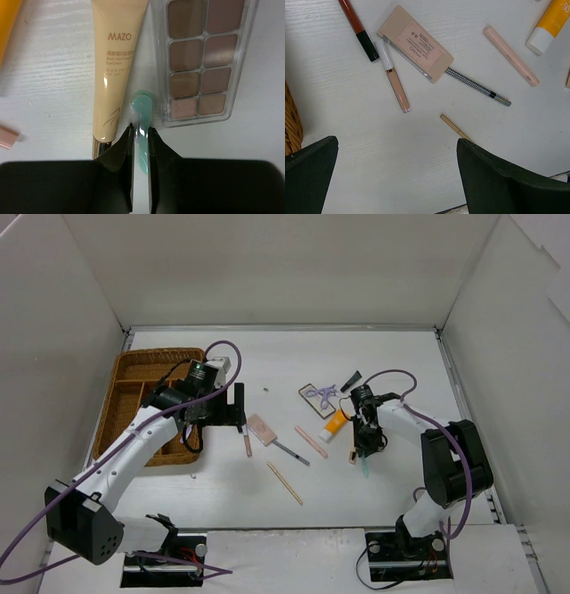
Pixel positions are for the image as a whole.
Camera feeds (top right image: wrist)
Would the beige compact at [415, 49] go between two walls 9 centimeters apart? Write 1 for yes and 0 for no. 1
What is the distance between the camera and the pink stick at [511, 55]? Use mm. Somewhere near 317 millimeters.
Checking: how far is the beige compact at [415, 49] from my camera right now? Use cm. I'd estimate 27.9 centimeters.
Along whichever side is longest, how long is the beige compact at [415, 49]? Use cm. It's about 10.3 centimeters long.
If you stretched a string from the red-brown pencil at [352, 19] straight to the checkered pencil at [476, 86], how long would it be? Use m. Straight line: 0.195 meters.
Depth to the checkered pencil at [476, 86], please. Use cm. About 31.6 centimeters.
